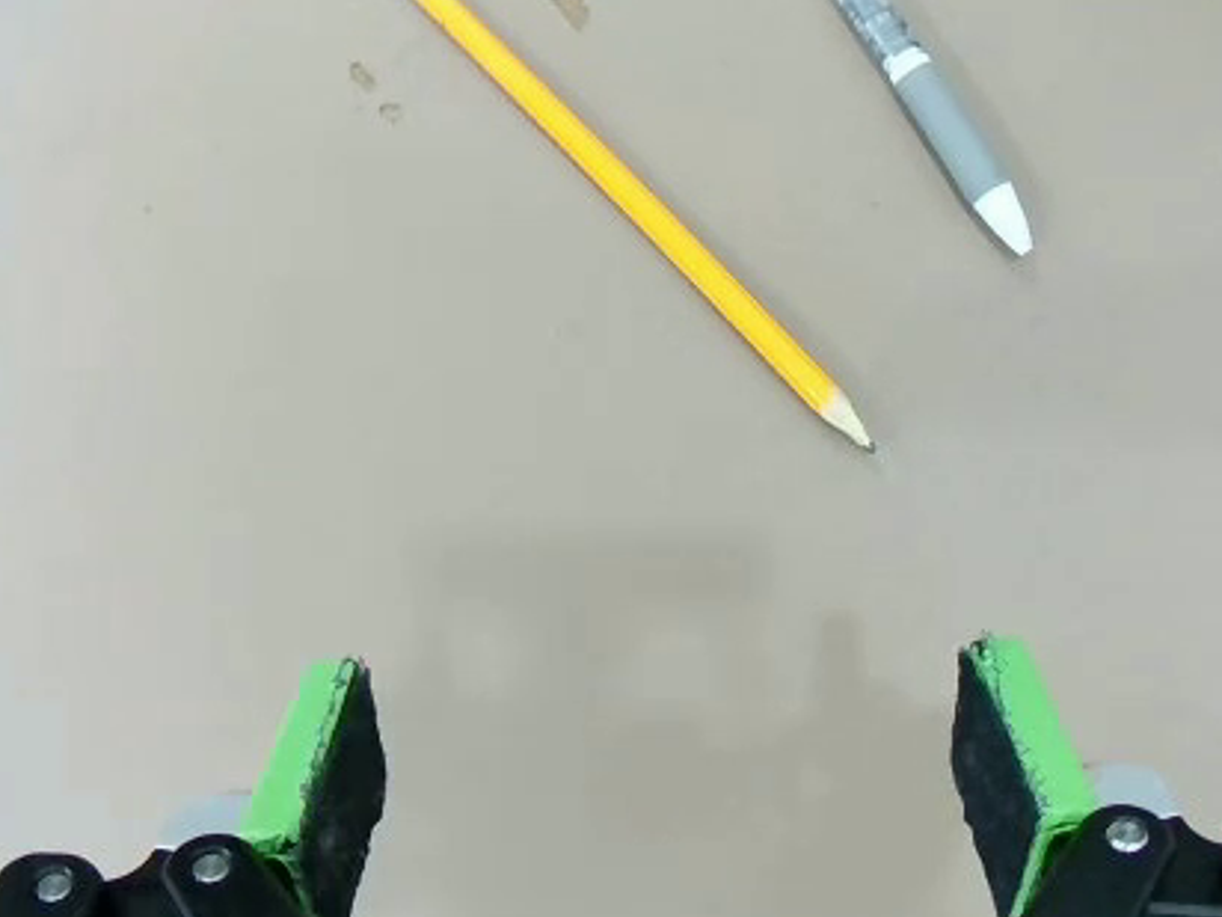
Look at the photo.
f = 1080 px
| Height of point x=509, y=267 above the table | 0.0 in |
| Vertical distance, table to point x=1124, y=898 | 6.1 in |
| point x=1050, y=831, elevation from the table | 5.3 in |
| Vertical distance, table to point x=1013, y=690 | 4.5 in |
